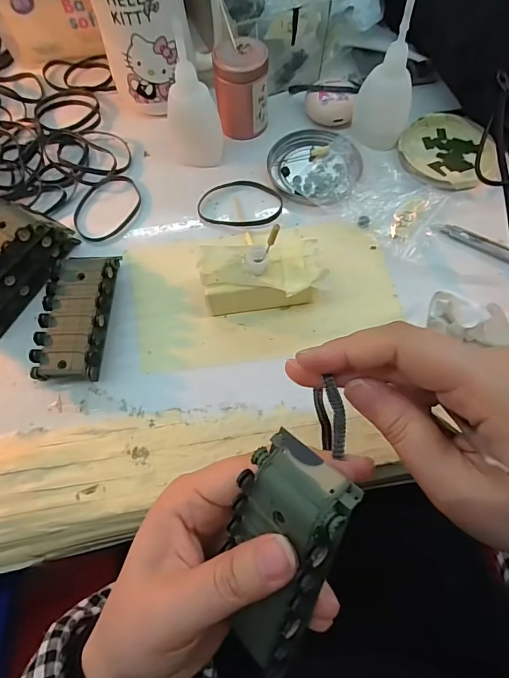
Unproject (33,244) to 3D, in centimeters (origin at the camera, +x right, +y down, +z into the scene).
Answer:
(-15.8, -6.7, 29.7)

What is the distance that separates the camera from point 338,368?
0.174 metres

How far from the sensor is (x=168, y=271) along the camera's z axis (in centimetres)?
32.5

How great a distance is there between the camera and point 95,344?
0.274m

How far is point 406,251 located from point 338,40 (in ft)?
0.819

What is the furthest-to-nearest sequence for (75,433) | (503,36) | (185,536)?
1. (503,36)
2. (75,433)
3. (185,536)

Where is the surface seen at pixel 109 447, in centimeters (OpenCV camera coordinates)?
(-9.5, 7.1, 27.2)

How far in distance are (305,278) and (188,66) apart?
0.587 ft

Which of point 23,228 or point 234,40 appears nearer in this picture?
point 23,228

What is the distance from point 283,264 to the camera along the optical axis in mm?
287

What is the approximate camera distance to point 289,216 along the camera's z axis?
34.4 centimetres

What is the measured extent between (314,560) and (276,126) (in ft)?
1.214

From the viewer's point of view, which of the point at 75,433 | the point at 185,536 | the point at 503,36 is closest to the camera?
the point at 185,536

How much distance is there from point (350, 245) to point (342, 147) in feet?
0.329

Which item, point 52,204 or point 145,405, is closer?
point 145,405

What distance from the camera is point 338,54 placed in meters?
0.413

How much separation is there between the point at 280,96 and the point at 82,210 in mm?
219

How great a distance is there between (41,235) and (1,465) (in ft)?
0.517

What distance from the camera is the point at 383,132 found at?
35.3 cm

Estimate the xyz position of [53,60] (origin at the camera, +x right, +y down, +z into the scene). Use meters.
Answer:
(-0.204, -0.284, 0.424)

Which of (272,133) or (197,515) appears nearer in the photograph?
(197,515)

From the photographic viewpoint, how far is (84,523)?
0.255 m

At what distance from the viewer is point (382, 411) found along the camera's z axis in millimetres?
178
